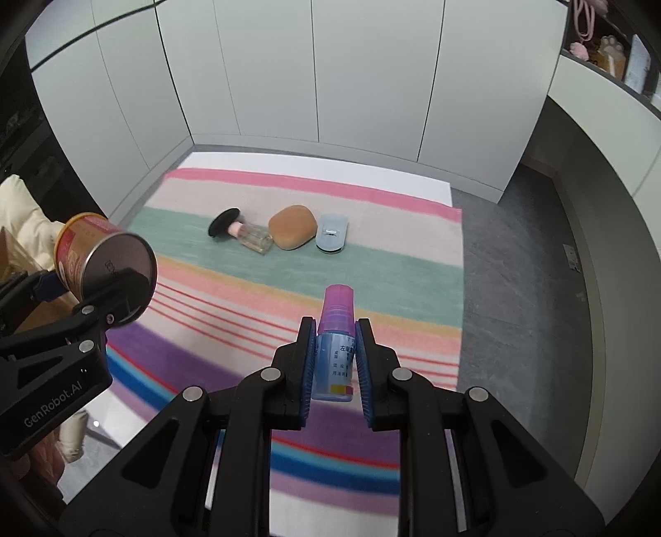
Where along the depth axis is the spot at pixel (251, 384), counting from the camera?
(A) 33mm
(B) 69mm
(B) 69mm
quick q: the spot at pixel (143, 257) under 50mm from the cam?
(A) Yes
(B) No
(B) No
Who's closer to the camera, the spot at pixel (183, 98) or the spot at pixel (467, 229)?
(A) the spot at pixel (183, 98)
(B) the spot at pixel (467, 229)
(B) the spot at pixel (467, 229)
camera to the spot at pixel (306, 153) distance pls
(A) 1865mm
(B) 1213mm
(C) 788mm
(B) 1213mm
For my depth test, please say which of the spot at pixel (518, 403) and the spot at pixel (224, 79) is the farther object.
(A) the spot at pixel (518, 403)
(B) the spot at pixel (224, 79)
(B) the spot at pixel (224, 79)
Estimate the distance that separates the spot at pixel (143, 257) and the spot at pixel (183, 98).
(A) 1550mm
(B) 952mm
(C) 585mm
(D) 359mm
(A) 1550mm
